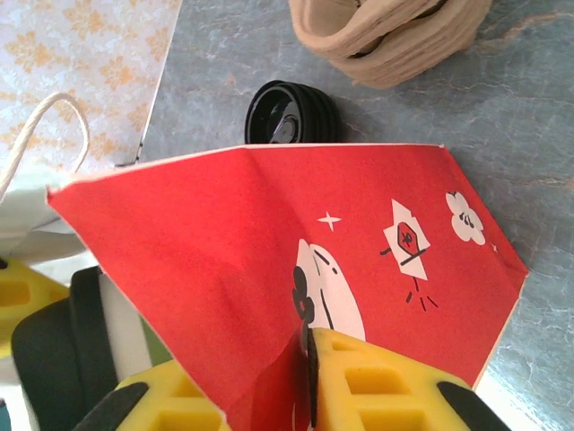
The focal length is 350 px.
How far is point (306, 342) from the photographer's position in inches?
3.53

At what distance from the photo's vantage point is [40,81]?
538 mm

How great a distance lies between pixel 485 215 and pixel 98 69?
61.7 centimetres

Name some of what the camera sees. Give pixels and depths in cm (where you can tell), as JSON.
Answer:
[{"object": "white cord handle", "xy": [54, 117]}, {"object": "loose black lid", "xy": [292, 111], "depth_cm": 32.3}]

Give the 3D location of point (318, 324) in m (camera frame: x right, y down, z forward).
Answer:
(0.008, 0.033, 0.102)

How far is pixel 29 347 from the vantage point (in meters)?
0.103

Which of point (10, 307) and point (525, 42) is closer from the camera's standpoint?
point (10, 307)

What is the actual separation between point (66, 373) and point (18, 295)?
2.12 inches

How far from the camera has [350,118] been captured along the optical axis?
0.335 m

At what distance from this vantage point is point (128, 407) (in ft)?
0.185

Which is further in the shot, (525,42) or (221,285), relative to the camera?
(525,42)

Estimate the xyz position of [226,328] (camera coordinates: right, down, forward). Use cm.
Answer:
(-1.3, 2.3, 6.9)

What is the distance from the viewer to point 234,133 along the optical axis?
0.450 metres

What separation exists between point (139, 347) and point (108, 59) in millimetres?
617

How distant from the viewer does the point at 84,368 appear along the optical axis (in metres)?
0.098

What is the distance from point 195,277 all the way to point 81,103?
0.656 meters

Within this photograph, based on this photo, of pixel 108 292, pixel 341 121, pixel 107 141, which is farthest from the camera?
pixel 107 141

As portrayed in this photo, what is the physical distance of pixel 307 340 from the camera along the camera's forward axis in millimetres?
90
